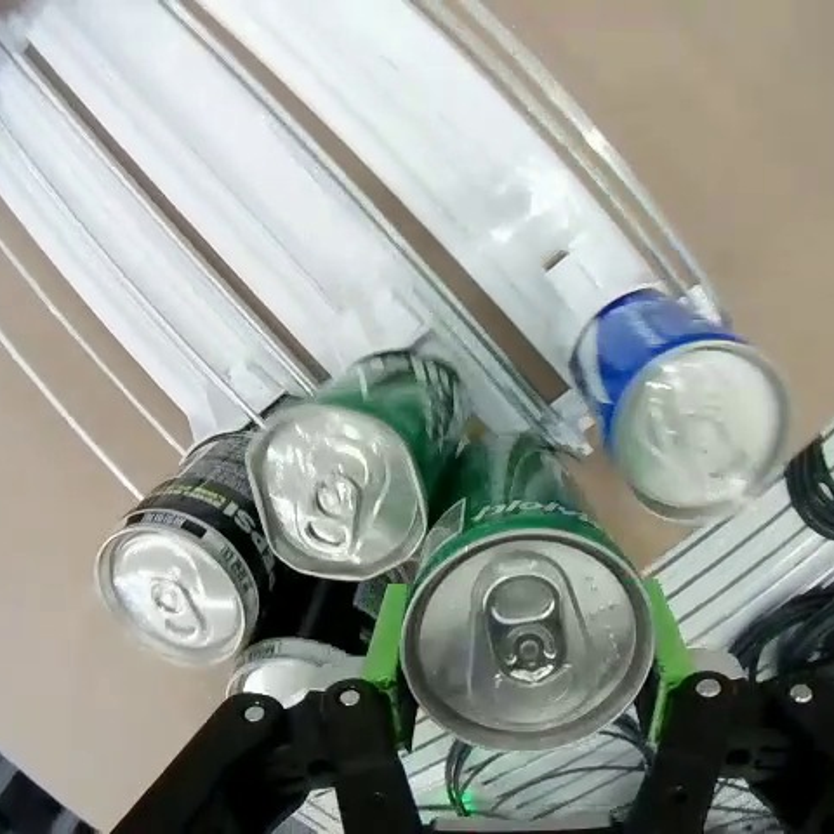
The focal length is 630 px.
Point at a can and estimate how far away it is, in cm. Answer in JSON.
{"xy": [527, 633], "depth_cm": 11.0}
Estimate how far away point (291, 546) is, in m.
0.174
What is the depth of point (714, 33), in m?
0.231
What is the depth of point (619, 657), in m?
0.108
